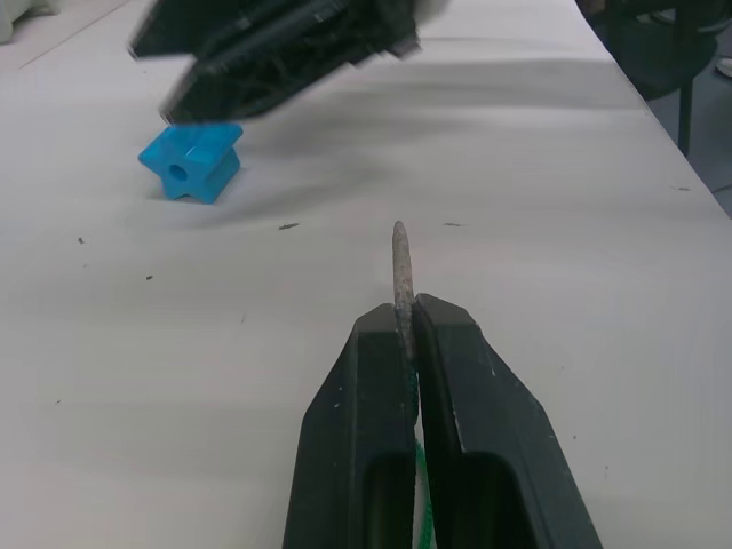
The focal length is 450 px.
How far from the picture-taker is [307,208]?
0.575 ft

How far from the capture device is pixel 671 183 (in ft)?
0.59

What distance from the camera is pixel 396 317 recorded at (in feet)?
0.28

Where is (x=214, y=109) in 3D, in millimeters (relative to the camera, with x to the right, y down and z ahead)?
(-49, -53, 144)

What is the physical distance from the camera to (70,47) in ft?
1.10

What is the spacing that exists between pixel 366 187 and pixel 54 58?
29.0cm

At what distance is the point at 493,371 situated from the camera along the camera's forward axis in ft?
0.23

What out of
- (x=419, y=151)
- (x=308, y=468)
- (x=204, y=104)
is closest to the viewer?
(x=308, y=468)

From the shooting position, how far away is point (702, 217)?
16.5 cm

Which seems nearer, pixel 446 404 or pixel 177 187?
pixel 446 404

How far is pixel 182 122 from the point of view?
148 millimetres

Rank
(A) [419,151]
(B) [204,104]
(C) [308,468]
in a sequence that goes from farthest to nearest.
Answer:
(A) [419,151] → (B) [204,104] → (C) [308,468]

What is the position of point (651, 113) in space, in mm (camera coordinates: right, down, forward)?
(142, -79, 220)

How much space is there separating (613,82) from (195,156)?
0.22m

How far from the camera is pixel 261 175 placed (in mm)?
194

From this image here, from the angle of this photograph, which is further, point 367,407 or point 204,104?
point 204,104

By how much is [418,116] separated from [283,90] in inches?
3.62

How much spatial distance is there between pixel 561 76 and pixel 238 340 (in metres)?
0.23

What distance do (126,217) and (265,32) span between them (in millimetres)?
96

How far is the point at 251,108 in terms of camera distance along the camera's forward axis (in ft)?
0.49

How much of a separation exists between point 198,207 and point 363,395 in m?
0.14

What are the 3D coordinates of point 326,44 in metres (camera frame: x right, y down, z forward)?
(-0.012, -0.070, 0.137)

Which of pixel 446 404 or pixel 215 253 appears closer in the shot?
pixel 446 404
